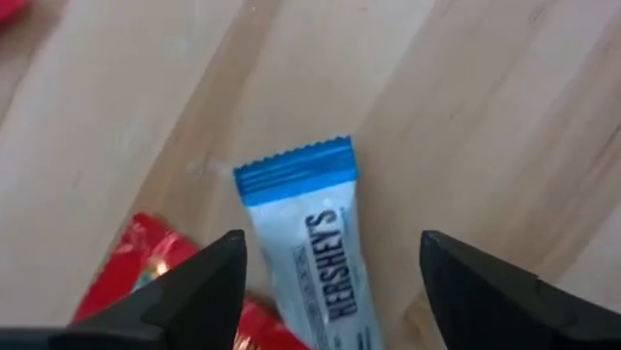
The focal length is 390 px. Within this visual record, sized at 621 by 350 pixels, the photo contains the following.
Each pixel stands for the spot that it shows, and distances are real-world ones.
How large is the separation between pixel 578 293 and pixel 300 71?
10.9 cm

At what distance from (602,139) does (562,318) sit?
0.077 metres

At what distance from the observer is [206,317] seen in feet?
0.238

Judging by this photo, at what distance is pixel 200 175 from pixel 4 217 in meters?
0.065

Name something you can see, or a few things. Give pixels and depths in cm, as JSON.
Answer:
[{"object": "red candy", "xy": [126, 269], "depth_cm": 11.3}, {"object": "blue-and-white candy", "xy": [314, 259], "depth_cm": 10.6}]

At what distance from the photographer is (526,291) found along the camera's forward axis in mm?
71

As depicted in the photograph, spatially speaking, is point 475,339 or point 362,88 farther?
point 362,88

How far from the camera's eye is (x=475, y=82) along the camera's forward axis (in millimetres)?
111

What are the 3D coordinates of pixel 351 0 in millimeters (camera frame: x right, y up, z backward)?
(11, 48, -108)

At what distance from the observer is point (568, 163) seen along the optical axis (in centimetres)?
11.5

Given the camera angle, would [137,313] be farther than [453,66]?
No

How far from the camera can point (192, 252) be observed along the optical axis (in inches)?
4.54

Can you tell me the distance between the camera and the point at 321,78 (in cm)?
11.1

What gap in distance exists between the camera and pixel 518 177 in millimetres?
116

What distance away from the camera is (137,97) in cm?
11.2

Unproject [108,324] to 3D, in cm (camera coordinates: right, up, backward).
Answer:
(-3.0, -2.2, -5.7)

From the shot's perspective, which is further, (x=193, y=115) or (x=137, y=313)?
(x=193, y=115)

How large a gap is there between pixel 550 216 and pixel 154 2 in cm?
13.2
